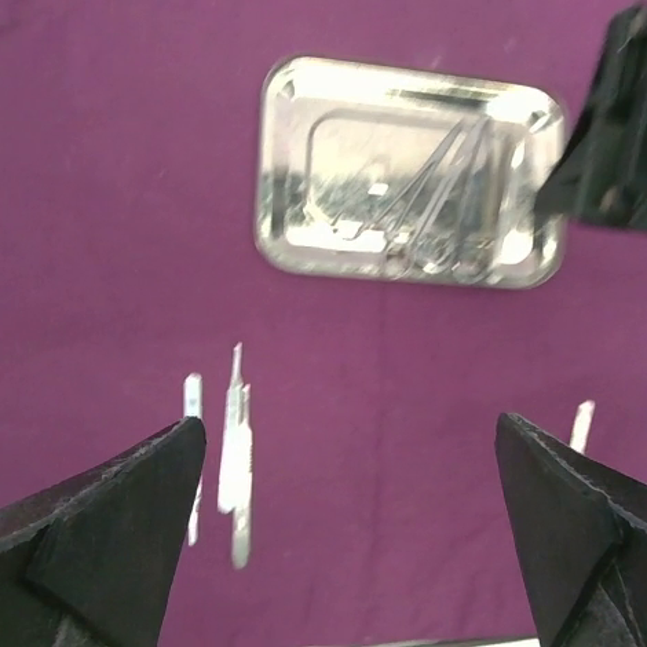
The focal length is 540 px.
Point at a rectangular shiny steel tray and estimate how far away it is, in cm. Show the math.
Pixel: (401, 175)
Opposite edges: (405, 279), (419, 72)
Apparent size = √((419 − 405)² + (279 − 72)²) = 207 px
Actual size ≈ 16.9 cm
Distance = focal length × actual size ÷ apparent size = 540 × 16.9 ÷ 207 = 44.1 cm
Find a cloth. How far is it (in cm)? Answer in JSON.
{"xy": [110, 276], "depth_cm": 38.8}
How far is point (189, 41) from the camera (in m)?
0.400
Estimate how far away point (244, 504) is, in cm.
40.2
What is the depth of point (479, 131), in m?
0.438
